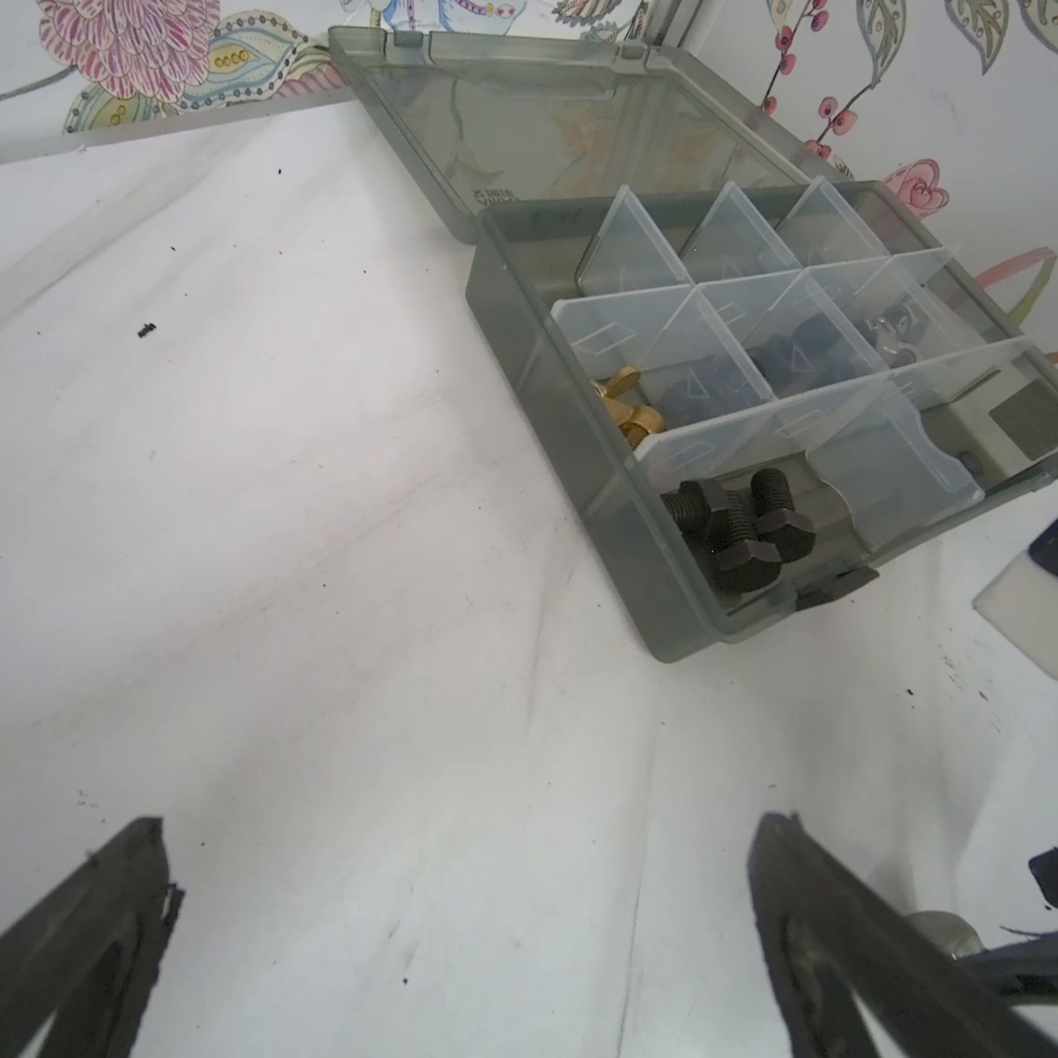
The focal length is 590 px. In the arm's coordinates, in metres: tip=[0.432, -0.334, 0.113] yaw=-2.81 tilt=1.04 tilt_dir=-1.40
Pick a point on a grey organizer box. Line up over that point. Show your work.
Grey organizer box: at (784, 299)
Spot straight below the gripper: (376, 875)
Offset right in the image ~ 0.178 m
Offset up in the image ~ 0.232 m
Image right, in the arm's axes = (cos(yaw), sin(yaw)) = (cos(-2.81), sin(-2.81)) = (-0.946, -0.326)
Image up, in the arm's axes = (-sin(yaw), cos(yaw)) = (0.326, -0.946)
Move = offset right * image right + offset up * image up = 0.178 * (-0.946, -0.326) + 0.232 * (0.326, -0.946) = (-0.093, -0.277) m
New position = tip + move = (0.432, -0.334) + (-0.093, -0.277) = (0.339, -0.611) m
Length of the move = sqrt((-0.093)**2 + (-0.277)**2) = 0.292 m
Lined up before moving (within 0.02 m)? 0.292 >= 0.02, so no
